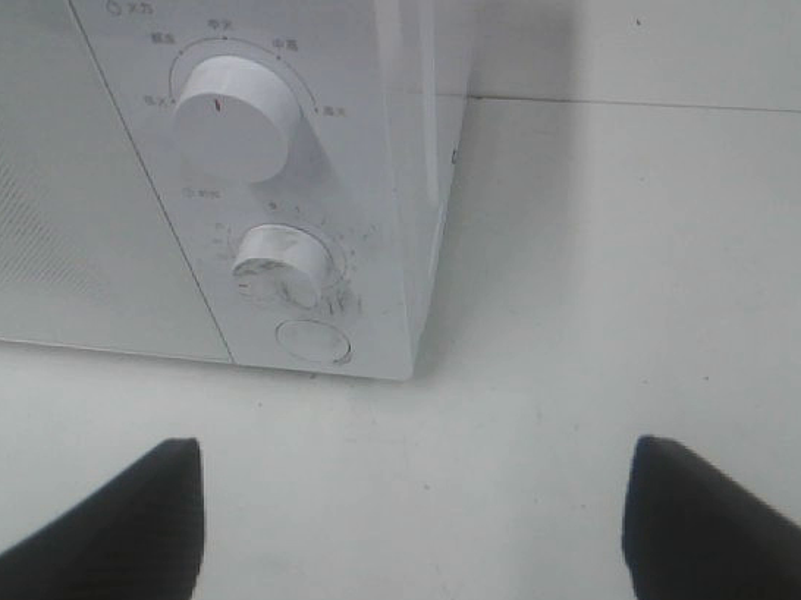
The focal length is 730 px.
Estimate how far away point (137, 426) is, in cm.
37.8
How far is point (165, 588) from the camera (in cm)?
10.3
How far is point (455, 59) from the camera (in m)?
0.414
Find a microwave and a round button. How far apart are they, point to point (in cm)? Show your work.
Microwave: at (201, 167), depth: about 24.3 cm
Round button: at (236, 115), depth: about 22.3 cm
Gap in the image plane: about 2.1 cm
Depth gap = 24.3 - 22.3 = 2.0 cm
Straight-line distance = sqrt(gap in the image plane^2 + depth gap^2) = sqrt(2.1^2 + 2.0^2) = 2.9 cm
